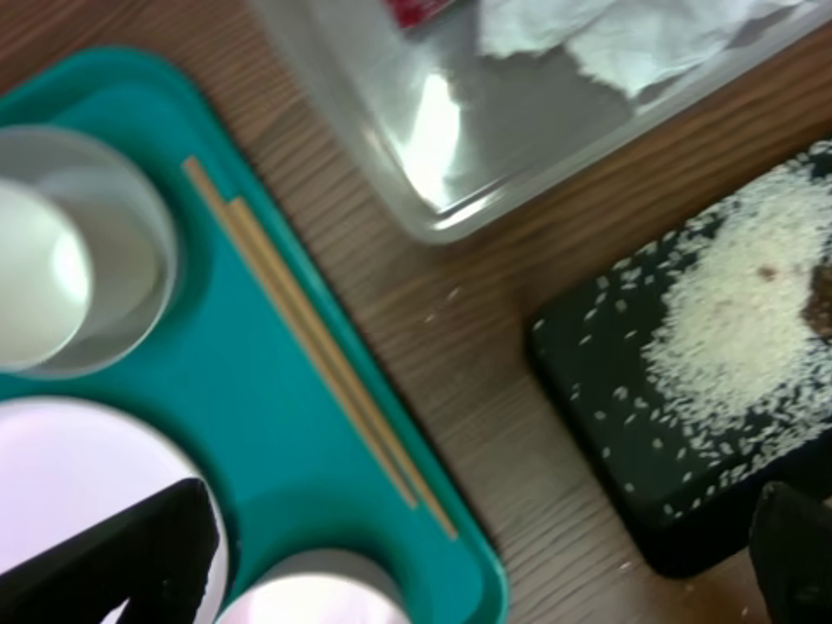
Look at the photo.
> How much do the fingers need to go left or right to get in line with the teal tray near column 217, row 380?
left 6.2 inches
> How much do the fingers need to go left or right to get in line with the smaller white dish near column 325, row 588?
left 3.4 inches
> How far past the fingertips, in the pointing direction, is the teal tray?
~8.3 inches
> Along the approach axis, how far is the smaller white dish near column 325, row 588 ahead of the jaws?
~5.6 inches
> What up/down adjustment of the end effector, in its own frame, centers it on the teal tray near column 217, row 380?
down 4.1 inches
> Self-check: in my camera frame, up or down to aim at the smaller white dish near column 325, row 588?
down
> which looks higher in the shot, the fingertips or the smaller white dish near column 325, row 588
the fingertips
